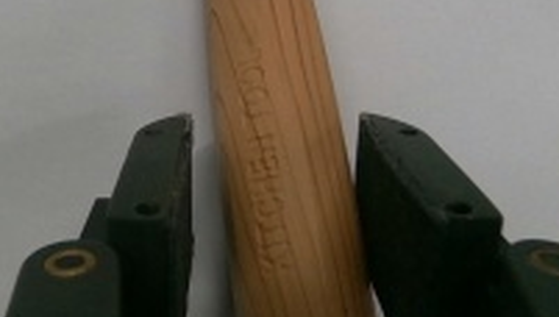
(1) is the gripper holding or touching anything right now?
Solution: The right finger looks to be touching a wooden rod, but the left one has a gap, so it isn't clearly gripped.
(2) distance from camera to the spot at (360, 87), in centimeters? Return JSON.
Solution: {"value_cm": 12.6}
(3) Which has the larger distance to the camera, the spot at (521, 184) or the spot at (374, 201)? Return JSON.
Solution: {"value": "spot at (521, 184)"}
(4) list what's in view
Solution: A wooden rod with engraved lettering, two dark gripper fingers and a plain pale surface.
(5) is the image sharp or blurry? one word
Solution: Blurry
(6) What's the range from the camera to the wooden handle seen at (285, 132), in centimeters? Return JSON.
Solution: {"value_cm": 9.2}
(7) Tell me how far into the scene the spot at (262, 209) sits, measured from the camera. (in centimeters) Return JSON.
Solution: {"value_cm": 8.9}
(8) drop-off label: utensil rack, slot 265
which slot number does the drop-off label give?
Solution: The label gives slot 265.
